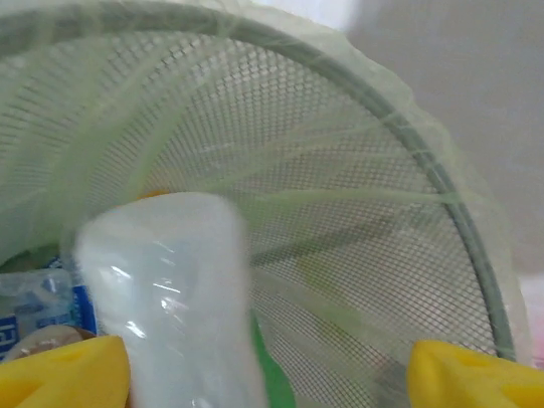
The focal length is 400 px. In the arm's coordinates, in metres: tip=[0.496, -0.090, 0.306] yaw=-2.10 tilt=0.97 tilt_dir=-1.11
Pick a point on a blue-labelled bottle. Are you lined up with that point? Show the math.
Blue-labelled bottle: at (14, 322)
Where the gripper would land if lowered vertically: (171, 348)
Error right in the picture ≈ -0.037 m
Error up in the picture ≈ 0.010 m
Picture right, in the arm's axes = (cos(yaw), sin(yaw)) = (cos(-2.10), sin(-2.10)) = (-0.505, -0.863)
Picture up, in the arm's axes = (-sin(yaw), cos(yaw)) = (0.863, -0.505)
Move = error right · picture right + error up · picture up = -0.037 · (-0.505, -0.863) + 0.010 · (0.863, -0.505) = (0.027, 0.027) m
Goal = tip + move = (0.496, -0.090) + (0.027, 0.027) = (0.523, -0.063) m
Length of the move = √(0.027² + 0.027²) = 0.038 m
Lined up (within 0.02 m)? 0.038 ≥ 0.02, so no
